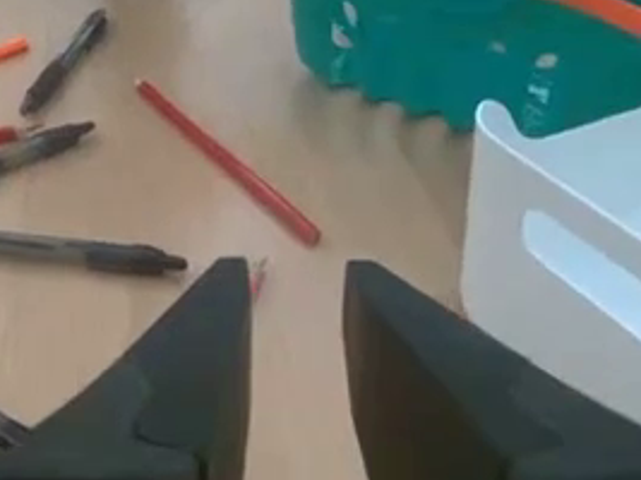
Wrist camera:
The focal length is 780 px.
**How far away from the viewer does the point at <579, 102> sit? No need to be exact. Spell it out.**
Thirty-eight centimetres.

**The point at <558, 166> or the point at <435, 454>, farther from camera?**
The point at <558, 166>.

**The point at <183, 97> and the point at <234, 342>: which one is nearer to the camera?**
The point at <234, 342>.

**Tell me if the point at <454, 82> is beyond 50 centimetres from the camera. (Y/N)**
N.

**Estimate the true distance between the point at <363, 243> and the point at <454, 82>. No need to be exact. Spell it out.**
Eleven centimetres.

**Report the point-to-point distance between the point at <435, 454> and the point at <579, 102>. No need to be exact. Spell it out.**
Thirty-three centimetres.

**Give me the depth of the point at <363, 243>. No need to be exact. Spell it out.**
Thirty-four centimetres.

